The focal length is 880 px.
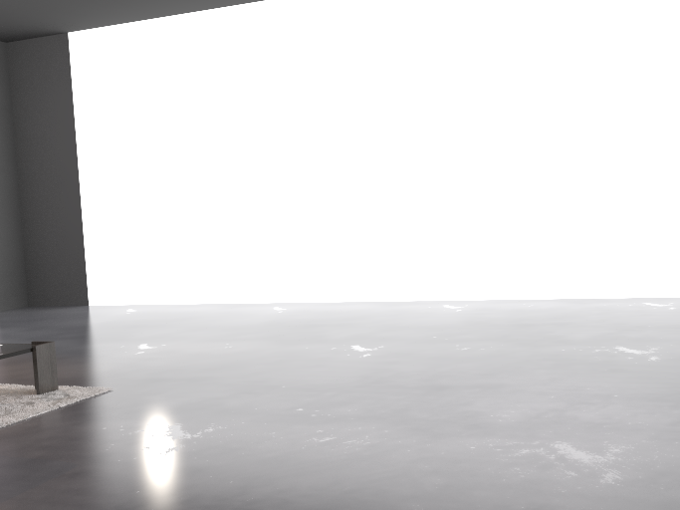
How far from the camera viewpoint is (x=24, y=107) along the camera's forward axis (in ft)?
32.8

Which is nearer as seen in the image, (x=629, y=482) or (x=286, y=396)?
(x=629, y=482)

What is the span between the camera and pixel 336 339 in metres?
6.23

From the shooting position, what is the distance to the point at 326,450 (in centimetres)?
339

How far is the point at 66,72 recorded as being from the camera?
31.9 feet

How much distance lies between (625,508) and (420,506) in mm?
604

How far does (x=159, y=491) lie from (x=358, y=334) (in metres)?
3.48

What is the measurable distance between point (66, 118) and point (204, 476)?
747cm

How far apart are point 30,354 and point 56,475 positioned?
11.0 ft

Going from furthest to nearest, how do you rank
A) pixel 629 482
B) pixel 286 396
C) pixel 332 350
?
pixel 332 350, pixel 286 396, pixel 629 482

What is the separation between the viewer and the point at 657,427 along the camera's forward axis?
341 centimetres

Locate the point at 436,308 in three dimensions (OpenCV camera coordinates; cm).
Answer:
(84, 46, 766)

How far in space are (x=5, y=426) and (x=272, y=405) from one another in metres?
1.24

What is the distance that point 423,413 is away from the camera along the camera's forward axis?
3.88m

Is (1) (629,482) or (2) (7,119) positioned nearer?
(1) (629,482)

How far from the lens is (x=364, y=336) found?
20.6 ft

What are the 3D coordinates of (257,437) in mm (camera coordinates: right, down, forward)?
(-340, 754, 3643)

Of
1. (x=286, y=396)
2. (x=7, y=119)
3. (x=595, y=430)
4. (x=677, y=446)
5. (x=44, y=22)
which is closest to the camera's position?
(x=677, y=446)

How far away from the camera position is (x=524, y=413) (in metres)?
3.76

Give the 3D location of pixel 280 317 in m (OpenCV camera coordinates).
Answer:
(-0.52, 0.54, 7.70)

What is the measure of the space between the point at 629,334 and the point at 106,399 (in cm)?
327

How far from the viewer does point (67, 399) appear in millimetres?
4622

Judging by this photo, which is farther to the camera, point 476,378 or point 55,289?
point 55,289
